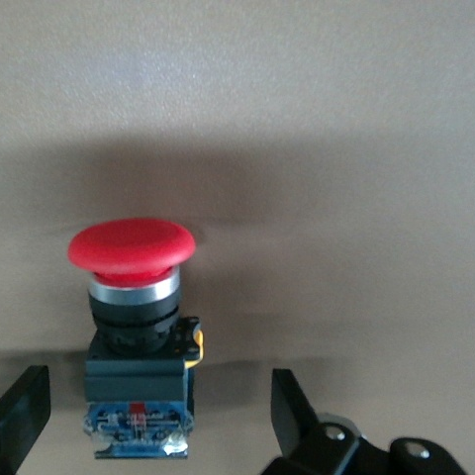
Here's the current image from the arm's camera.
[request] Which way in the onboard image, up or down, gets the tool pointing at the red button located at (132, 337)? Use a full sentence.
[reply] Aiming the end effector at the red button located at (132, 337) requires, in the camera image, a move up.
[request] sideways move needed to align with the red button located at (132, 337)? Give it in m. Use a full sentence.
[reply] The off-center distance of the red button located at (132, 337) from the gripper centerline is 0.007m to the left.
